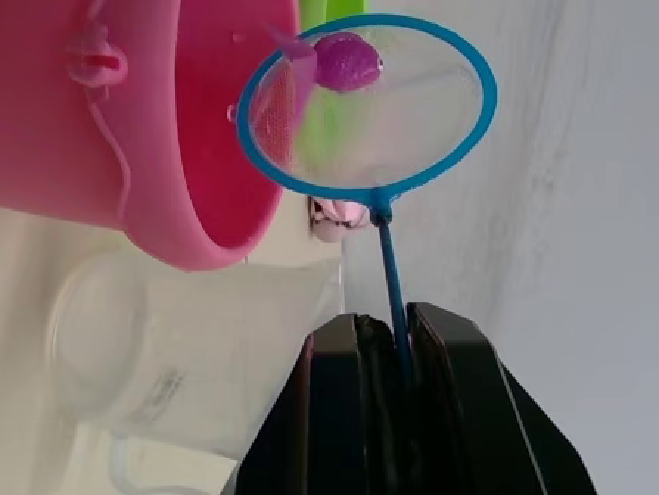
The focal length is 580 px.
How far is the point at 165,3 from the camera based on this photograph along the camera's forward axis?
122 millimetres

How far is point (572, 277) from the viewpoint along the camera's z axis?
737 millimetres

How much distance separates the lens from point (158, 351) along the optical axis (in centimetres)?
26.1

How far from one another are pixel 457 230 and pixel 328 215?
0.548ft

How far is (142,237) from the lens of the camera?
0.15 meters

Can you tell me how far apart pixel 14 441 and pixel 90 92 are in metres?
0.18

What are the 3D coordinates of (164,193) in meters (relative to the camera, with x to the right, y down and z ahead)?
(-0.041, -0.013, 0.143)

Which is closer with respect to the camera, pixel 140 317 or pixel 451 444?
pixel 451 444

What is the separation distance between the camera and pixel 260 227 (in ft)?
0.63

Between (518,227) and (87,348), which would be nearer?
(87,348)

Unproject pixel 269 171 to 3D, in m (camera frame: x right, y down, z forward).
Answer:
(-0.014, -0.018, 0.139)

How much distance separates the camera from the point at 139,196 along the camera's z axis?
142mm

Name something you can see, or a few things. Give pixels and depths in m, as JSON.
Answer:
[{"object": "pink fish", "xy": [344, 62], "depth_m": 0.169}]

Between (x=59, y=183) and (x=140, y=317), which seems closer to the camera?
(x=59, y=183)

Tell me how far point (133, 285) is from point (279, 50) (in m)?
0.14

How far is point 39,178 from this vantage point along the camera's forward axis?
0.491 feet

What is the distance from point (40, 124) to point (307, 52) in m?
0.07

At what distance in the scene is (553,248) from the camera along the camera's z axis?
0.73 m
